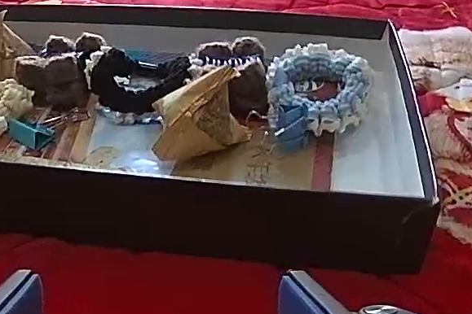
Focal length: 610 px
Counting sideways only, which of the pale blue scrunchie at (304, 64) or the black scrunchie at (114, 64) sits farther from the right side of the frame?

The black scrunchie

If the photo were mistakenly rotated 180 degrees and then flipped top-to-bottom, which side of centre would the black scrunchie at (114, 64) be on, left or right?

Right

